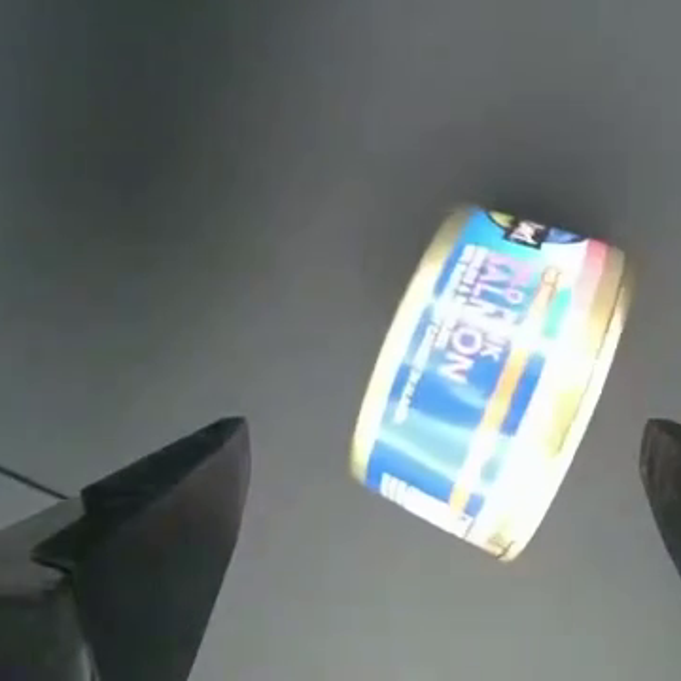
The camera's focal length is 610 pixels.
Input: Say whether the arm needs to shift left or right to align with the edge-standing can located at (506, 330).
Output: Right
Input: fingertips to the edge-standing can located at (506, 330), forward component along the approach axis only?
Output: About 2.3cm
